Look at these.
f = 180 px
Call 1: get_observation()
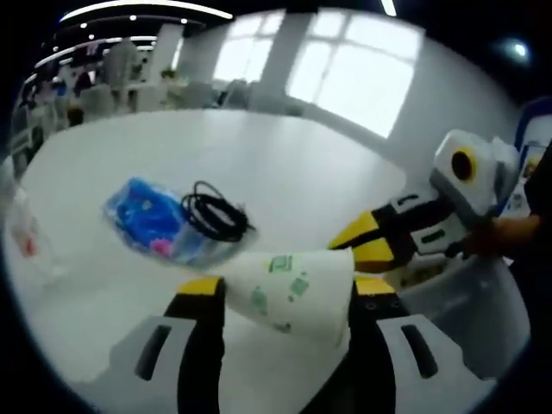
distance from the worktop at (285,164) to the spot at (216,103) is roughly 231.5 cm
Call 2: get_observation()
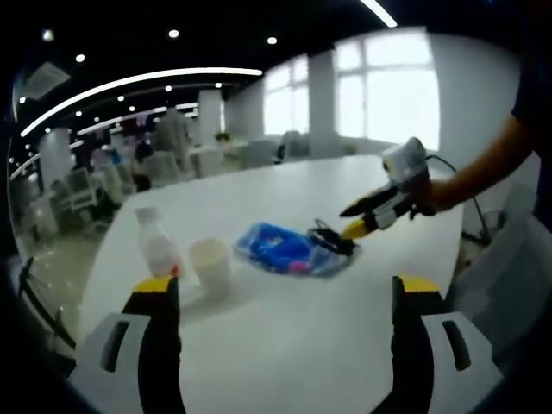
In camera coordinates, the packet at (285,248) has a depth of 35.4 cm.
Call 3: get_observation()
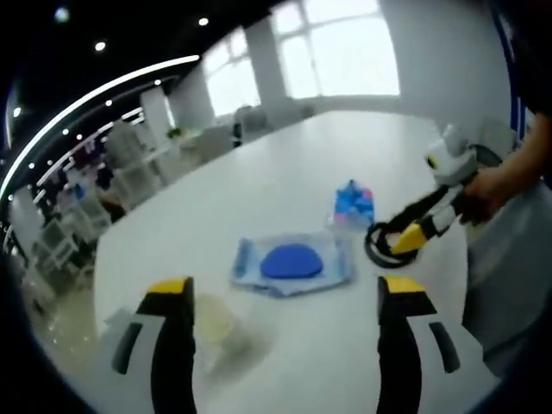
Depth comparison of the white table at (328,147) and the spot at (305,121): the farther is the spot at (305,121).
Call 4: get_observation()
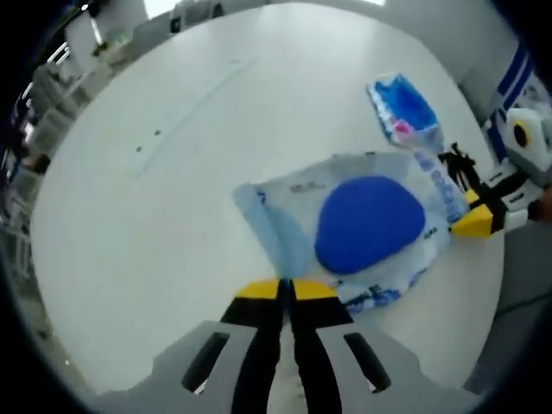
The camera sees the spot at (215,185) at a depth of 16.6 cm.
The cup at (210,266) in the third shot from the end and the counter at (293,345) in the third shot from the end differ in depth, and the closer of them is the counter.
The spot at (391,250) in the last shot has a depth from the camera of 12.7 cm.
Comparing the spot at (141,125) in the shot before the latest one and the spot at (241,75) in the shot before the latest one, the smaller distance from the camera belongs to the spot at (241,75) in the shot before the latest one.
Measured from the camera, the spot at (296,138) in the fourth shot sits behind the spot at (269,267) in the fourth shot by 5.0 cm.
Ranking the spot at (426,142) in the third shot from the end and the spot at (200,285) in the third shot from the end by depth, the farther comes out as the spot at (426,142) in the third shot from the end.
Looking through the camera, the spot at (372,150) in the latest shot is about 18.8 cm away.
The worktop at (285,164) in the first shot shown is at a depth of 58.9 cm.
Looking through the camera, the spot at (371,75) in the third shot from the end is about 200.6 cm away.
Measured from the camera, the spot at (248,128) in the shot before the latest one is 223.8 cm away.
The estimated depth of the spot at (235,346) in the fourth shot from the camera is 5.1 cm.
